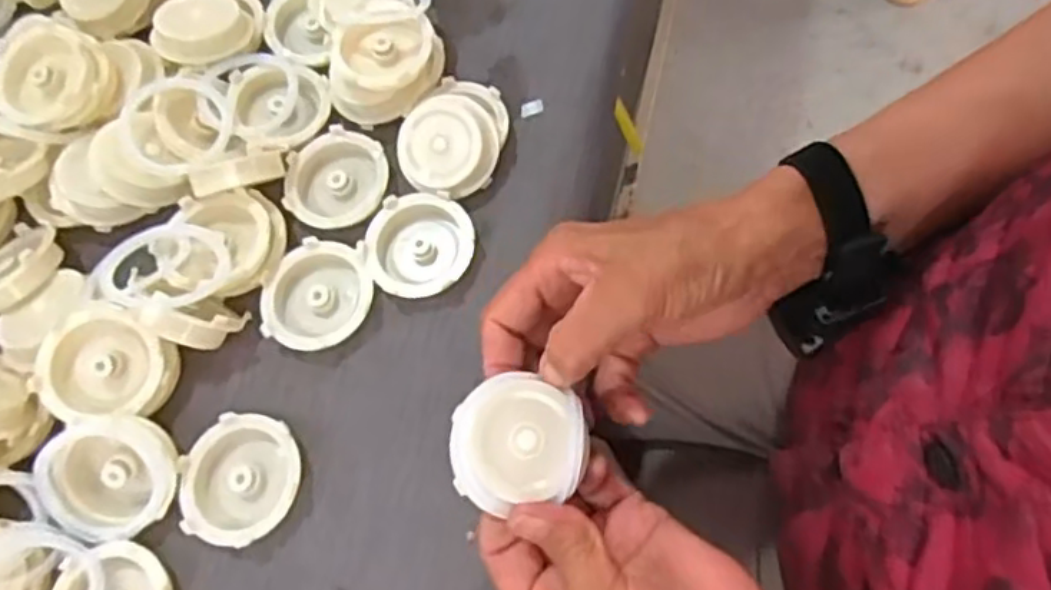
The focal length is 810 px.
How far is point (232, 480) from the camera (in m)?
0.391
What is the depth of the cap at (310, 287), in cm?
43.6
